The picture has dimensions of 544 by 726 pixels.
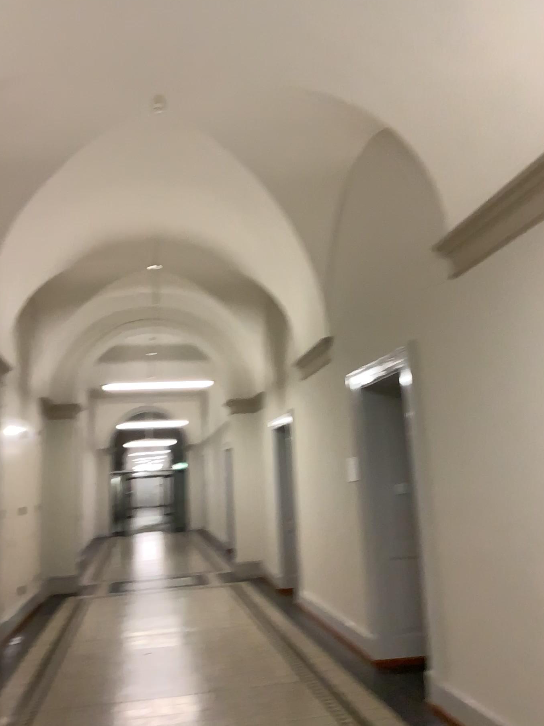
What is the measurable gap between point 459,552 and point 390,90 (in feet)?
9.38

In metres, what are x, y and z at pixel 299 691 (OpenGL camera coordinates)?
(0.20, -2.35, -4.63)

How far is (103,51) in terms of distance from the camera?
4501mm

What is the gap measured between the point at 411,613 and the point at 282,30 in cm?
400

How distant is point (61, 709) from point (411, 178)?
4.35 m

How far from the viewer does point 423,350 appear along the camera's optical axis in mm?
4315

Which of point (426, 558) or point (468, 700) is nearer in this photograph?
point (468, 700)

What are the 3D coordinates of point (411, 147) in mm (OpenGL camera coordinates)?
(891, 1372, -4112)

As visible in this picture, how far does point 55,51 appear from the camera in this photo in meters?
4.33

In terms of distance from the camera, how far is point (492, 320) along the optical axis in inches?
141

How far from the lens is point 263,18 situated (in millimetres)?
4092

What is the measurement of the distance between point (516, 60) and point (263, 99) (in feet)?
7.23

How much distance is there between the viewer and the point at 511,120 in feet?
11.0

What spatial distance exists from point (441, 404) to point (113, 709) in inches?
121

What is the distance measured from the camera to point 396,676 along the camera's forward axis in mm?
4641

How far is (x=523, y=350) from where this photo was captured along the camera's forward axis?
11.0 feet

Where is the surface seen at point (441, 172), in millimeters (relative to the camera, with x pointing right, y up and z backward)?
(1047, 1177, -3975)

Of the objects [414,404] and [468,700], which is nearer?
[468,700]

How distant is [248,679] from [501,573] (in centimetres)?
239

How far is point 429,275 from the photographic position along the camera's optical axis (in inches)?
165
